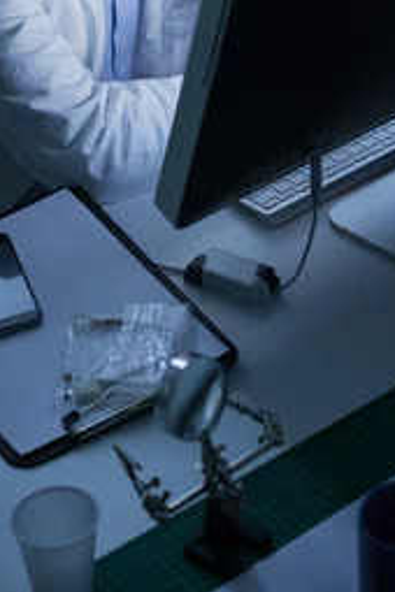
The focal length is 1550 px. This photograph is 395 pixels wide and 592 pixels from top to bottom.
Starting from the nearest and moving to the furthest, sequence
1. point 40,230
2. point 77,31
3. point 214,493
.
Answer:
point 214,493 < point 40,230 < point 77,31

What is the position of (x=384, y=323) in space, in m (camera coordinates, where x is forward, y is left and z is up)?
(1.57, -0.19, -0.03)

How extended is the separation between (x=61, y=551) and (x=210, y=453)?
0.15 m

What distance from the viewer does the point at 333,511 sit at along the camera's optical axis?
140cm

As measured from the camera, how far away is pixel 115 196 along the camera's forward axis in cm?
177

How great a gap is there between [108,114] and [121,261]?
24 cm

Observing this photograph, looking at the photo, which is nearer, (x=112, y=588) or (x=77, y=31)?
(x=112, y=588)

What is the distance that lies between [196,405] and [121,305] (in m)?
0.36

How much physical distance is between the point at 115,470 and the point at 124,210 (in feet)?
1.27

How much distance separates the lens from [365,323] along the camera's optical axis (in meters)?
1.57

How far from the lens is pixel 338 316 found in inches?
62.2

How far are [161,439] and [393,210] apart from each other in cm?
40

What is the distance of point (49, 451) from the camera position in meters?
1.47

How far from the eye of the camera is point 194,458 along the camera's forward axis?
1.46 metres

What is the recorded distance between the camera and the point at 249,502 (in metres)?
1.41

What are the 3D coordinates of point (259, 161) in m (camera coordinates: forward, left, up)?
(1.43, -0.06, 0.12)

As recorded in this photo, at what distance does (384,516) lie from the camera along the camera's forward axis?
1.29m

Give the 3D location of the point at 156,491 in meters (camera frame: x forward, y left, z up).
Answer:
(1.43, 0.04, -0.18)

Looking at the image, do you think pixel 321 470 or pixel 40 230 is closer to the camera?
pixel 321 470

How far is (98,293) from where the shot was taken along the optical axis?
1.62 meters

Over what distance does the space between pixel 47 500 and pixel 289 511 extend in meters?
0.22

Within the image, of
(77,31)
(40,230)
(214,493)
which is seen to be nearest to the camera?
(214,493)

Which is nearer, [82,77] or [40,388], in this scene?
[40,388]
